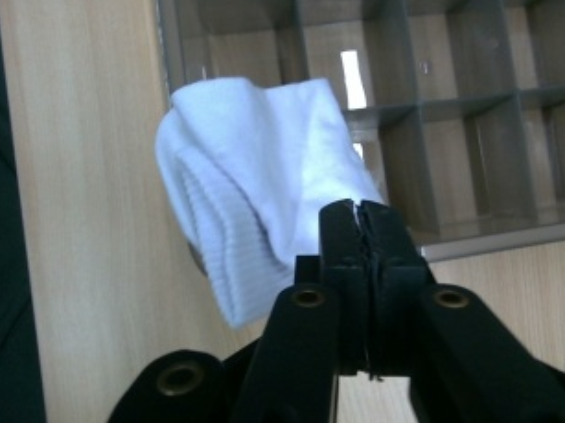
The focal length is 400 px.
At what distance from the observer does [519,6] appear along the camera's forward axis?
0.268 m

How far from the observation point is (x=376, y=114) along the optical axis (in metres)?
0.226

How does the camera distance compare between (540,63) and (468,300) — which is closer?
(468,300)

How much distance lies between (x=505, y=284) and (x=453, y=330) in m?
0.238

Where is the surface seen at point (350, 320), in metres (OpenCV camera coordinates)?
(0.014, 0.022, 0.079)

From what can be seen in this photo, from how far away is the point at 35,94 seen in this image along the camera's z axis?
0.264 m

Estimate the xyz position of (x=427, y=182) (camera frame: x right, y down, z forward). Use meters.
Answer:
(0.082, -0.016, 0.217)

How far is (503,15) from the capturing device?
0.226 m

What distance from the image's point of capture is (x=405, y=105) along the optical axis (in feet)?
0.706

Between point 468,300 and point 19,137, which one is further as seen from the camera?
point 19,137

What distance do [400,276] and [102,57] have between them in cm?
25.8

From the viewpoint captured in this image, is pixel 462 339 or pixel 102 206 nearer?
pixel 462 339

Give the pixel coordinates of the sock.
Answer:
(254,188)

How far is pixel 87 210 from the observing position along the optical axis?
26.2 centimetres

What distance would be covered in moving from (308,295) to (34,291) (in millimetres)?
246

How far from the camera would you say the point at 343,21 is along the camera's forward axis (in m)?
0.265

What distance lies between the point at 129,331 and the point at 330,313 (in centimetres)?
22.6

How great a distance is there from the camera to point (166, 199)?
0.262 metres
